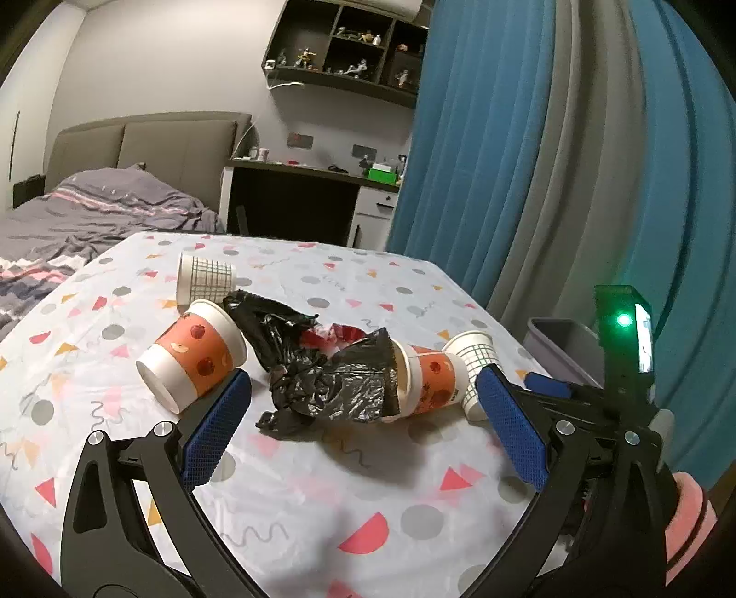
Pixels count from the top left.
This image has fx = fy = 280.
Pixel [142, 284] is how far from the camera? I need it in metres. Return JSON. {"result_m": 0.319}
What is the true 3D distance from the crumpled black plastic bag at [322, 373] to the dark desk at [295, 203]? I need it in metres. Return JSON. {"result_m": 1.565}
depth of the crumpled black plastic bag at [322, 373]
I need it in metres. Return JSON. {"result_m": 0.179}
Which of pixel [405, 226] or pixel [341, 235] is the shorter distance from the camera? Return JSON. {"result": "pixel [405, 226]"}
